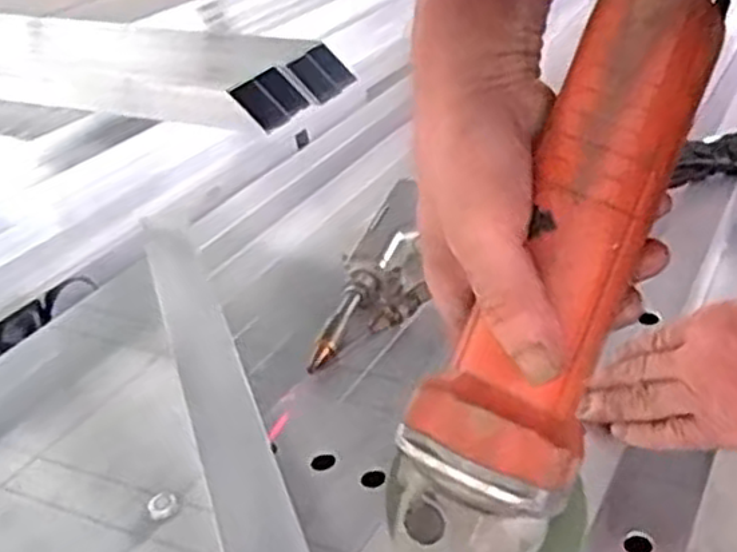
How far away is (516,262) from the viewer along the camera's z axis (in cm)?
31.7

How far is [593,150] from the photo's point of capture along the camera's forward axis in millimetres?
323

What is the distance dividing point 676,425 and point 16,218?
0.63m

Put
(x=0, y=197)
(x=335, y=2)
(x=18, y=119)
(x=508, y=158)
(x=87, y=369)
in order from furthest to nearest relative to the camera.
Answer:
(x=335, y=2)
(x=18, y=119)
(x=0, y=197)
(x=87, y=369)
(x=508, y=158)

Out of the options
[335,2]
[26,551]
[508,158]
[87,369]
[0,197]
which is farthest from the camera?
[335,2]

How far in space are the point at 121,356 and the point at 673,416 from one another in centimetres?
42.7

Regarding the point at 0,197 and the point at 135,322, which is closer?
the point at 135,322

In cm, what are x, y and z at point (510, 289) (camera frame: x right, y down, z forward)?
(5.2, 0.5, 31.4)

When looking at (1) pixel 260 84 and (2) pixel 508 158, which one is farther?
(1) pixel 260 84

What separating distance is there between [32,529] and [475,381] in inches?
13.28

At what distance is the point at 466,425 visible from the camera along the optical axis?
0.33m

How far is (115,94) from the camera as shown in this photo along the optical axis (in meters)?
0.90

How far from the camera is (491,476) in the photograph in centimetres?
32.9

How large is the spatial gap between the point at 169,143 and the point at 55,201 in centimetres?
13.8

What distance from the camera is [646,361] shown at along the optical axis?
0.48 meters

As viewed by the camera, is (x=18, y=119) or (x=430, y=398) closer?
(x=430, y=398)

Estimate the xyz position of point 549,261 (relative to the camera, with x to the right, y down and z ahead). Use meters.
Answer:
(0.069, -0.006, 0.329)

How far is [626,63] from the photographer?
321 millimetres

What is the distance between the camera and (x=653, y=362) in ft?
1.57

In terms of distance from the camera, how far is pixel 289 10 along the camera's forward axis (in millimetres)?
1225

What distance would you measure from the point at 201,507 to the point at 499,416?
28.2 cm

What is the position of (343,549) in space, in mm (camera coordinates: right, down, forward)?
(-13, 154, 502)

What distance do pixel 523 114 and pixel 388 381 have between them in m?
0.31
